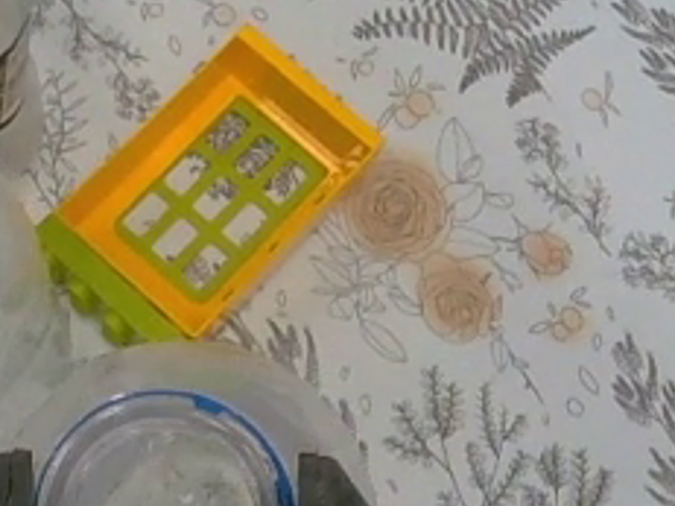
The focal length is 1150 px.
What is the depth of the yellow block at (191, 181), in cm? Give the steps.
Real span ≈ 6.5 cm
Edges: (142, 132), (274, 264)
Span in pixels = sqrt((274 - 142)^2 + (264 - 132)^2) = 187 px
Depth = focal length * real span / span in pixels = 1150 * 6.5 / 187 = 40.0 cm
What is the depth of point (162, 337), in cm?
37.2
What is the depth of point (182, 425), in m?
0.150
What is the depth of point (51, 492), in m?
0.138
